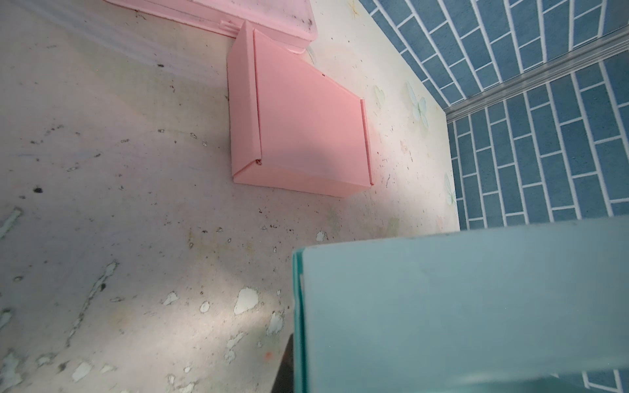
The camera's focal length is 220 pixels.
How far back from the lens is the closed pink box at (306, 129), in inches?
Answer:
7.6 in
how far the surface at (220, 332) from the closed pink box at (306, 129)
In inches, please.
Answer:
6.5 in
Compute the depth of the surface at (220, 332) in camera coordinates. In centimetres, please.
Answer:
16.3 cm
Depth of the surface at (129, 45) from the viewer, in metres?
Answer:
0.151 m
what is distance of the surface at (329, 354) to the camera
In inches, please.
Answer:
2.3 in
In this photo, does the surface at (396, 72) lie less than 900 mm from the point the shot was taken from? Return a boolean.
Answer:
true
